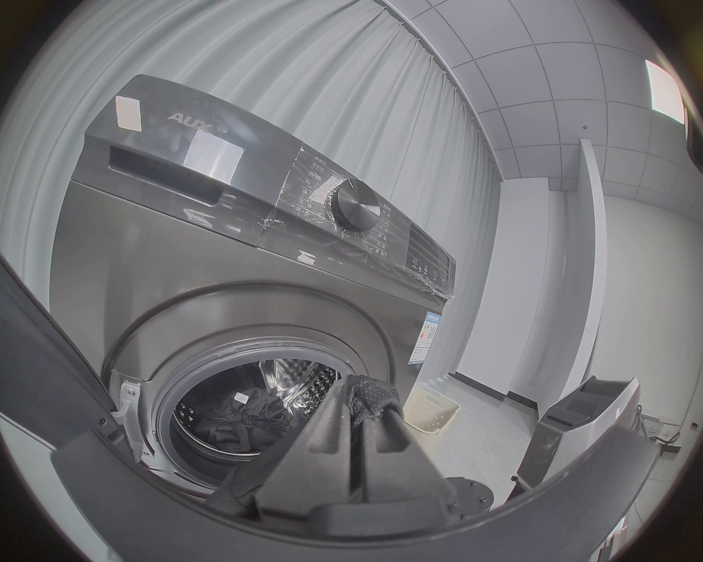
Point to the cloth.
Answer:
(373,394)

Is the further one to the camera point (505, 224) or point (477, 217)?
point (505, 224)

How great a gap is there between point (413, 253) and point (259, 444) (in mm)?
471

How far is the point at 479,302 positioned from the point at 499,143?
2.11 m

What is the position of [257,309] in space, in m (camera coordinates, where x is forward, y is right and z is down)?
(0.182, -0.095, 0.030)

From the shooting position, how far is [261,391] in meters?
0.41

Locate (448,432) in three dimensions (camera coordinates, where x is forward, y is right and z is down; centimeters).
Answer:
(94.9, 63.9, 99.4)

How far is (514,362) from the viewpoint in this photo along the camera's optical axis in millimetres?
1714

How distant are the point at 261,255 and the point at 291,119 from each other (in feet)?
2.50

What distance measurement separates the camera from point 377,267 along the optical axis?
0.799 ft

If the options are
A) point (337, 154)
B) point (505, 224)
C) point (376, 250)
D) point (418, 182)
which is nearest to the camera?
point (376, 250)

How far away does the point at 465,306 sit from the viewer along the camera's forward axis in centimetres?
181.0

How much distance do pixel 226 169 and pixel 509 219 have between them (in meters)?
3.12

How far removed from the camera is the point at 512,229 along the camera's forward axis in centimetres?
204.1

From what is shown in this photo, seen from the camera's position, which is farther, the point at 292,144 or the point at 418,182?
the point at 418,182

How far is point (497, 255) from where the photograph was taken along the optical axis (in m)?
2.12

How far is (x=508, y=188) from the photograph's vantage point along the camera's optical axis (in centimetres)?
215.2

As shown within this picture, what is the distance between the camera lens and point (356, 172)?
79.7cm
